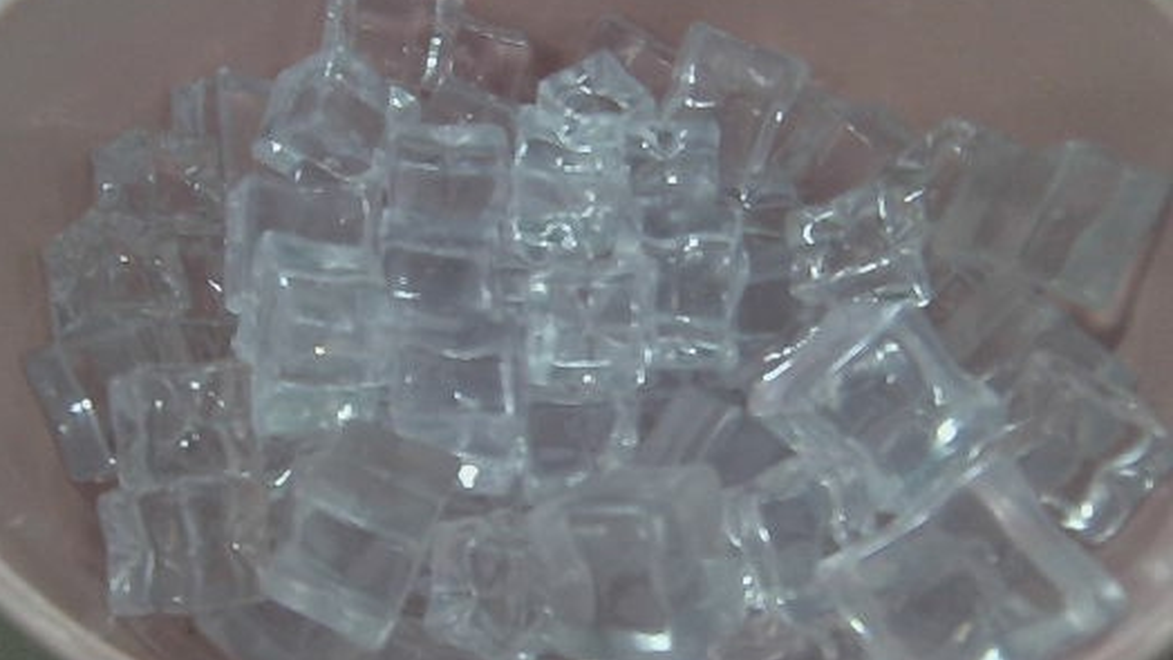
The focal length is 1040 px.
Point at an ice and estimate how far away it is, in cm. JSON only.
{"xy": [359, 531], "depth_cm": 15.1}
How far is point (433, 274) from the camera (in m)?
0.182
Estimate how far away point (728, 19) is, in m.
0.219
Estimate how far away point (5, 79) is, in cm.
17.9
